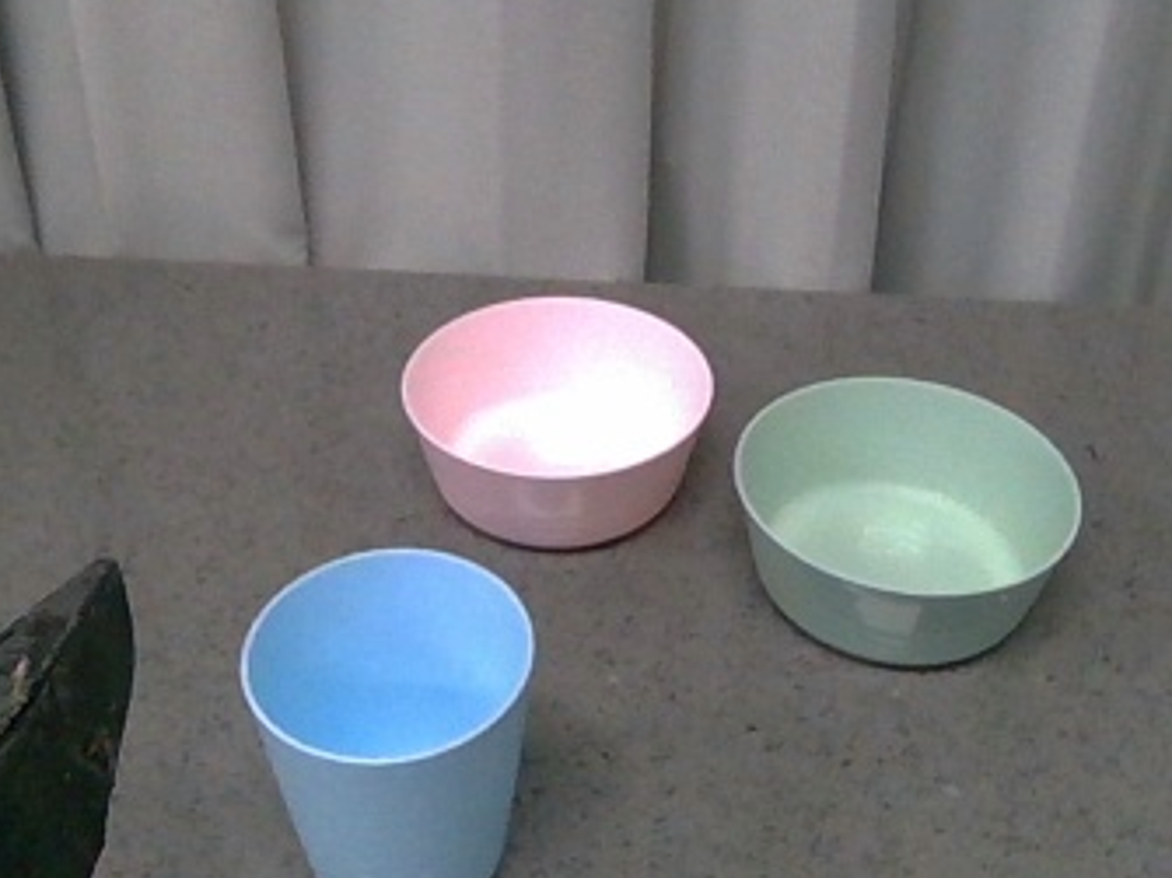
Could you work out how the pink bowl @ (554, 411) must move to reach the outer cup @ (386, 669), in terms of the camera's left/right, up/down and forward/back? (in cm) -> Left by 4.9 centimeters, down by 6.1 centimeters, back by 17.5 centimeters
Considering the gripper fingers open to 15 centimeters, is the pink bowl @ (554, 411) too wide to fit between them? -> No
